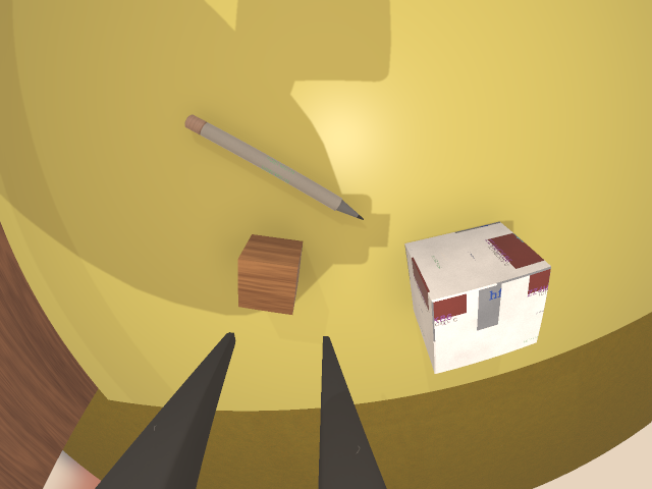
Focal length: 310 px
Prompt: Give me the depth of the pen near (269, 165). Measure in cm.
Response: 17.8

Prompt: Camera distance of the box near (476, 293)? Measure in cm.
Response: 14.5

Prompt: Please give distance of the box near (476, 293) from the cube near (269, 274). Measure in cm.
Response: 11.8

Prompt: Q: distance between the spot at pixel (249, 140) and the pen near (269, 165)? Measure in cm.
Response: 2.3

Prompt: Give me the range from the camera to the cube near (269, 274). Measure in cm.
Response: 18.0

